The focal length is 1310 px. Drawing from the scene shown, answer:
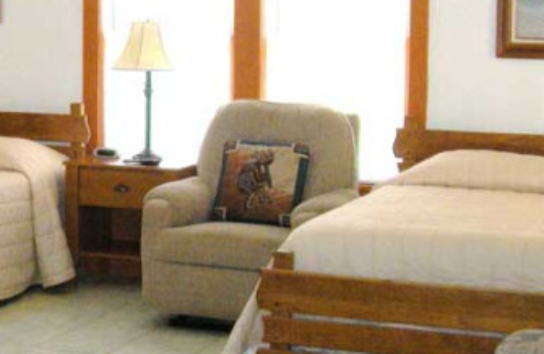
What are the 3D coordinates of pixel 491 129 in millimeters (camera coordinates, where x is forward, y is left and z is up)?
(6225, -1019, 227)

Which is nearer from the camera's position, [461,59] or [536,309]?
[536,309]

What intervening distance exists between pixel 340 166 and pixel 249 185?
0.42 meters

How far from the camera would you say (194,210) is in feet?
19.1

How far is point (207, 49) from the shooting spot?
21.7ft

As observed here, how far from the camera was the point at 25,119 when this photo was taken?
268 inches

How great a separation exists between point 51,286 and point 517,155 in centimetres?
227

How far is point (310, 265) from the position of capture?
4.49 metres

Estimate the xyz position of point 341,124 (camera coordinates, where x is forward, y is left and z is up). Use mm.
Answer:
(6011, -317, 242)

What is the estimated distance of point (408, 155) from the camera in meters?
6.25

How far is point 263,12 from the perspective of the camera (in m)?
6.49

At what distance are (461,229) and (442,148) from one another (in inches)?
69.9

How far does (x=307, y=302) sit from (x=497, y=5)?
2.31 m

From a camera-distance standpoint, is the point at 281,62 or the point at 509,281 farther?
the point at 281,62

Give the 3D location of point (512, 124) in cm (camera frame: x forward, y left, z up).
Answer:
(619, -111, 25)

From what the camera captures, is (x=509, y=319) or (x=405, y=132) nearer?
(x=509, y=319)

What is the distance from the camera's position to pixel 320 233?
450 cm

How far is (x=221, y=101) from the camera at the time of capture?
662cm

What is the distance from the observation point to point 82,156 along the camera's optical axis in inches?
264

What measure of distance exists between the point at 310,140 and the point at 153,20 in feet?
3.58

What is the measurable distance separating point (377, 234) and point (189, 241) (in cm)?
133
